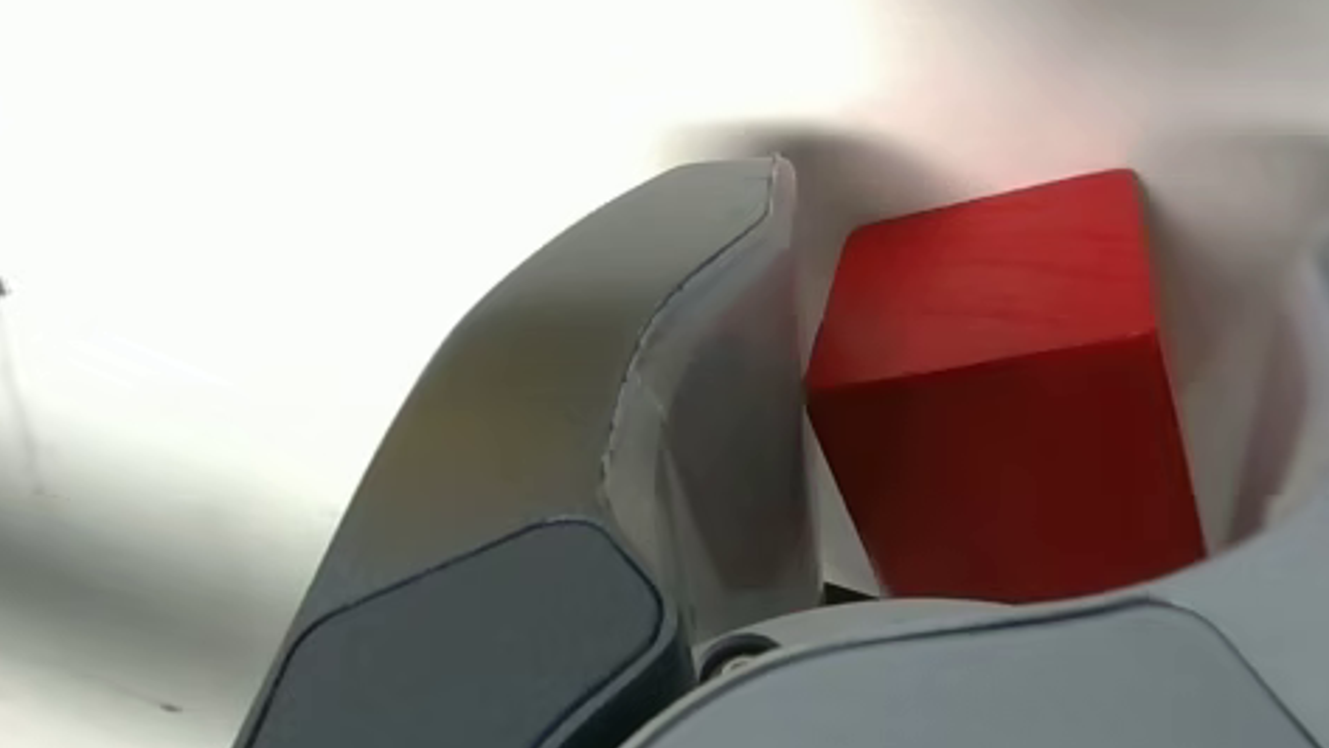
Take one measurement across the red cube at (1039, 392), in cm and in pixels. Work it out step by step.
Physical span ≈ 3.9 cm
Edges: (815, 432), (1167, 370)
Span in the image = √((1167 - 815)² + (432 - 370)²) = 357 px
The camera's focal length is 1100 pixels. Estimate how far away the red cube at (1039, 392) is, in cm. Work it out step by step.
Distance from the camera = focal length · physical span / span in the image = 1100 · 3.9 / 357 = 12.0 cm
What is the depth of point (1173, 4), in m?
0.14
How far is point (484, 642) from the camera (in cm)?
6.9
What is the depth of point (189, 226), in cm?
18.2
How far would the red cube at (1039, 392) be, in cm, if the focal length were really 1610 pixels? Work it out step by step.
Distance from the camera = focal length · physical span / span in the image = 1610 · 3.9 / 357 = 17.6 cm
